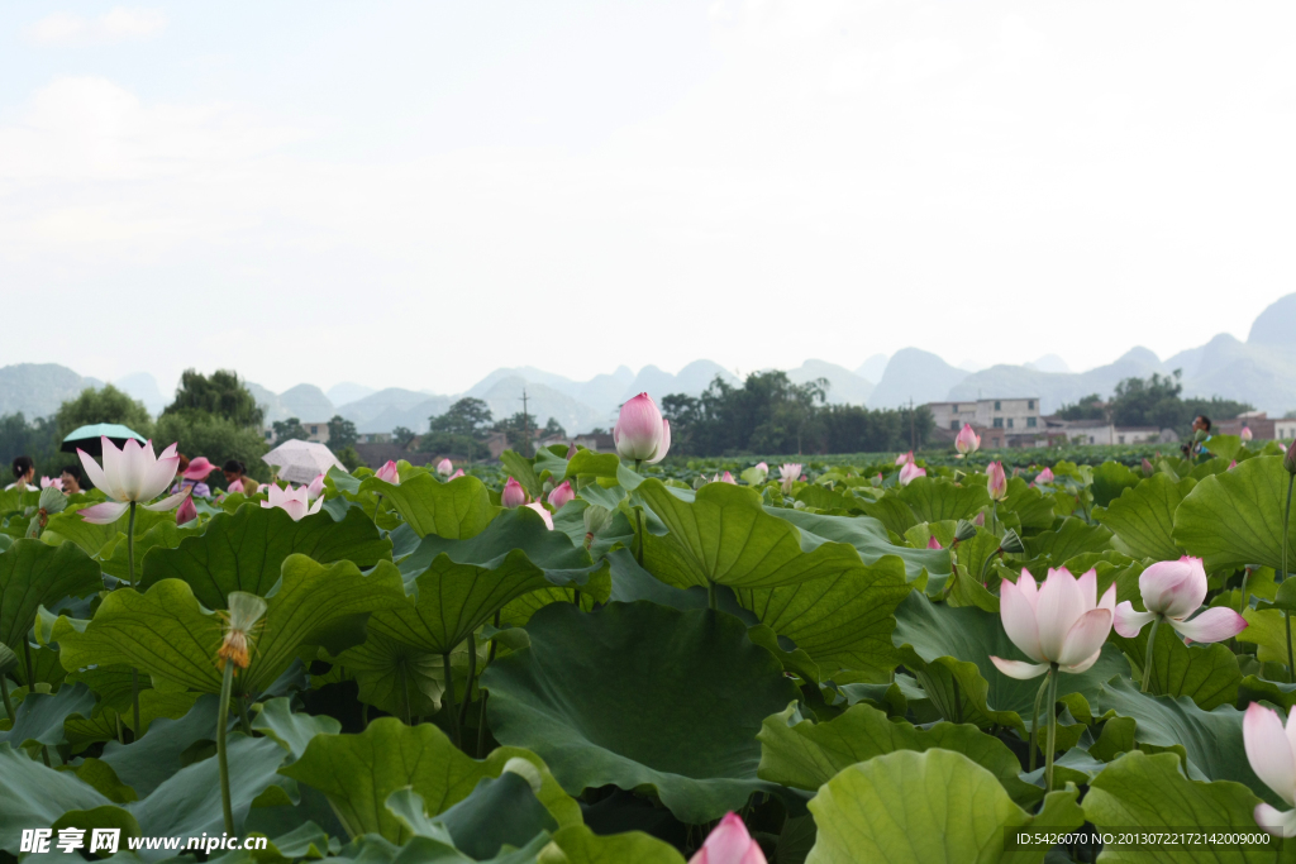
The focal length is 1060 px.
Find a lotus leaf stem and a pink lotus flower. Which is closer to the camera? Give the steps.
Lotus leaf stem: pixel (223, 748), depth ≈ 139.6 cm
Pink lotus flower: pixel (1178, 604), depth ≈ 188.2 cm
Depths: 139.6 < 188.2
Answer: lotus leaf stem
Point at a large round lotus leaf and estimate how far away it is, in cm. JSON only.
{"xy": [643, 702], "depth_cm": 178.2}
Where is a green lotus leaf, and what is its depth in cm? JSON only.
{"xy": [198, 630], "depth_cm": 165.7}
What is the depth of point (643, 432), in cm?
264.1
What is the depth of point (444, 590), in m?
1.763
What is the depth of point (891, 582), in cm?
187.4
